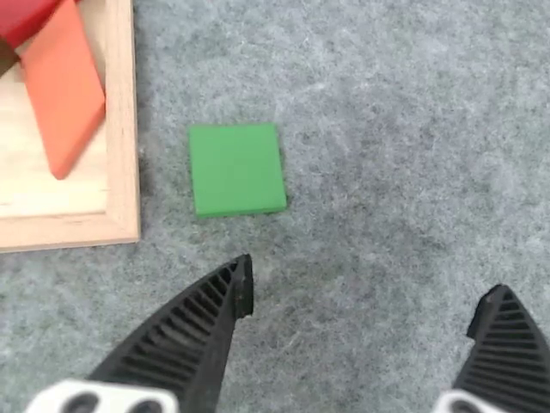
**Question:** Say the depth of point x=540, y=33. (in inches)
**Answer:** approx. 8.5in

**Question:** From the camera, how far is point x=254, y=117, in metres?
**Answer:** approx. 0.170m

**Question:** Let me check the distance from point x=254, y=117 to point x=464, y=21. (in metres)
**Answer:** approx. 0.128m

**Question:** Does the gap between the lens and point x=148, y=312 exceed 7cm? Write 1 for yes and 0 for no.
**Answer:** 1

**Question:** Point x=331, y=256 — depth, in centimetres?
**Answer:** approx. 16.1cm

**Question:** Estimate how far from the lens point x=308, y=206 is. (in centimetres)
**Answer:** approx. 16.5cm

